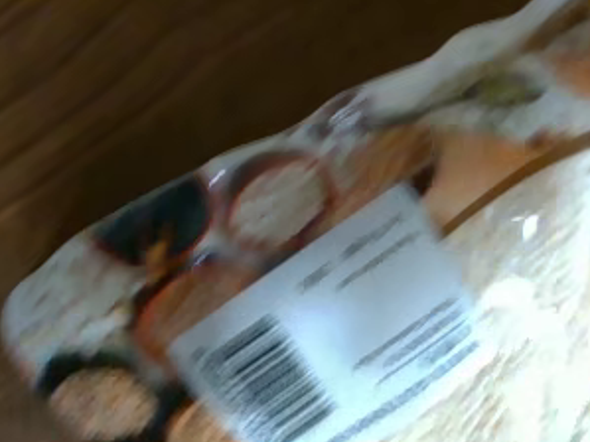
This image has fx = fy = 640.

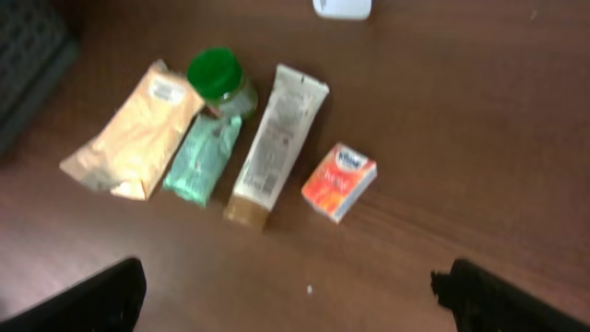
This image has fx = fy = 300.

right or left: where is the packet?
left
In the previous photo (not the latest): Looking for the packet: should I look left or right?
right
